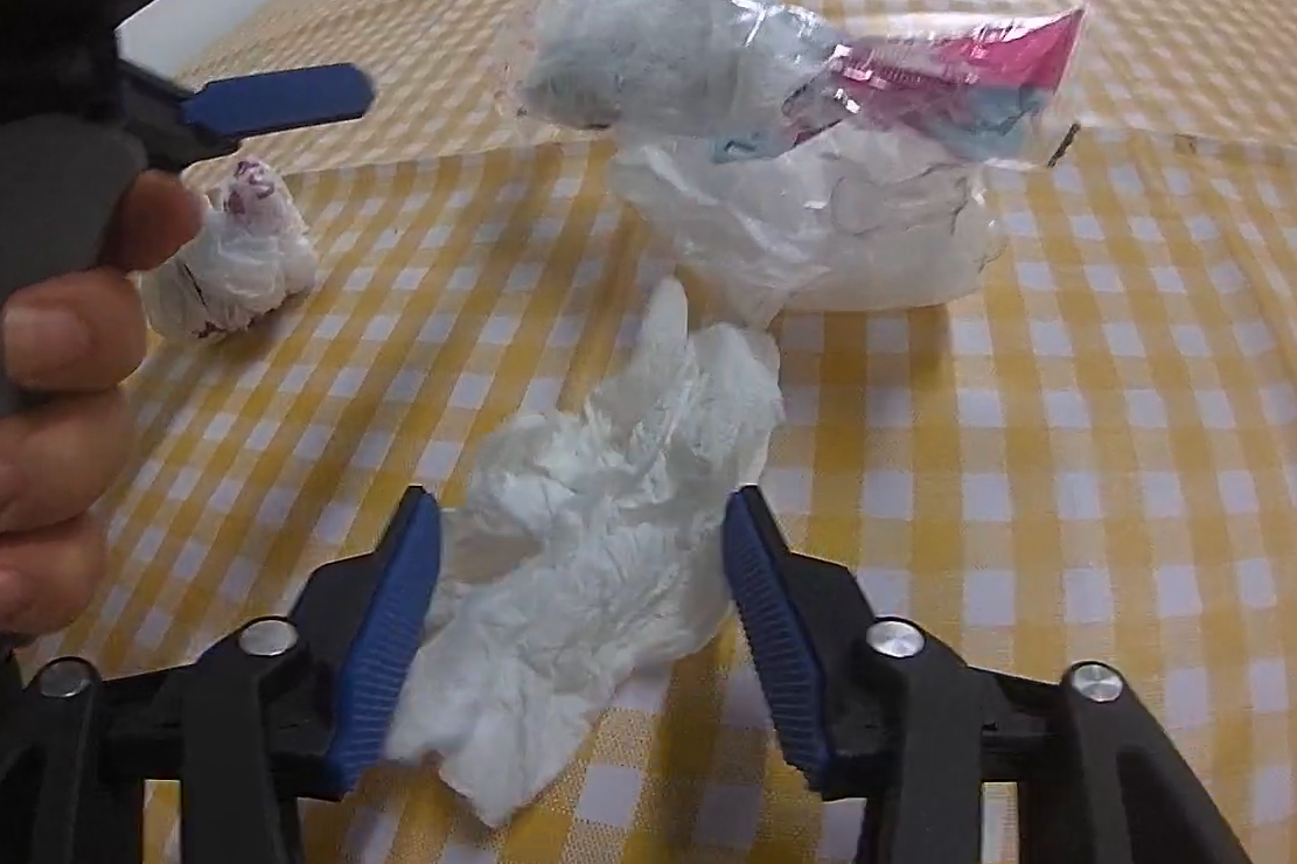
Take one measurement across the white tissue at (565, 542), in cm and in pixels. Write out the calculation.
Real size ≈ 5.4 cm
Opposite edges: (469, 483), (714, 633)
Size in the image = √((714 − 469)² + (633 − 483)²) = 287 px
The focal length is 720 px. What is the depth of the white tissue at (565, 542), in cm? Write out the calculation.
Depth = focal length × real size ÷ size in the image = 720 × 5.4 ÷ 287 = 13.5 cm
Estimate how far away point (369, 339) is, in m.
0.22
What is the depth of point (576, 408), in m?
0.17
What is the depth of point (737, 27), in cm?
14.4
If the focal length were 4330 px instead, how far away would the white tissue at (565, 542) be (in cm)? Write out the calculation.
Depth = focal length × real size ÷ size in the image = 4330 × 5.4 ÷ 287 = 81.5 cm
